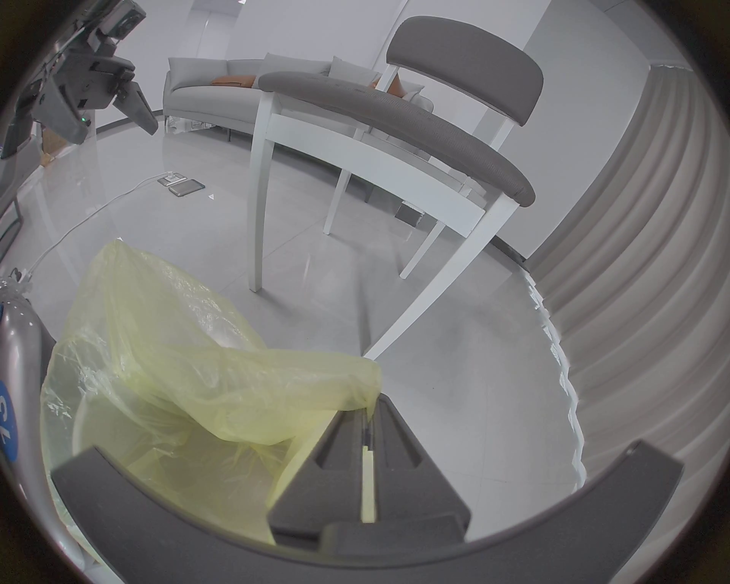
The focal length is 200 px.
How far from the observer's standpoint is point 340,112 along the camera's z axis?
13.6 cm

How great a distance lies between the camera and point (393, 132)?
0.463ft
